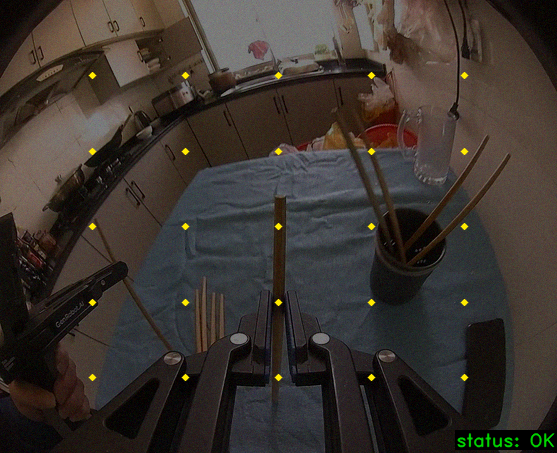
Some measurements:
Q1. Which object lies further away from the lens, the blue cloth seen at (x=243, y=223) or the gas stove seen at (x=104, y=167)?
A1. gas stove

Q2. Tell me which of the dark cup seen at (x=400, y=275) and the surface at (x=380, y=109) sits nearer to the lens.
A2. dark cup seen at (x=400, y=275)

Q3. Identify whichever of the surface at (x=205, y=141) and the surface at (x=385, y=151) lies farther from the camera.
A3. surface at (x=205, y=141)

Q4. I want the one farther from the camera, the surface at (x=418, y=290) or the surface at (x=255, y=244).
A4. surface at (x=255, y=244)

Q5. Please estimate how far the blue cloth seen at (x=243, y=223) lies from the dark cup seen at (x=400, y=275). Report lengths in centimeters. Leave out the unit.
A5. 30.2

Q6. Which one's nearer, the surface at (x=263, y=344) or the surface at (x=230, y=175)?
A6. surface at (x=263, y=344)

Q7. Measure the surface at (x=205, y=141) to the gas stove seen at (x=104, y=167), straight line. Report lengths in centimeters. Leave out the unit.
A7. 82.6

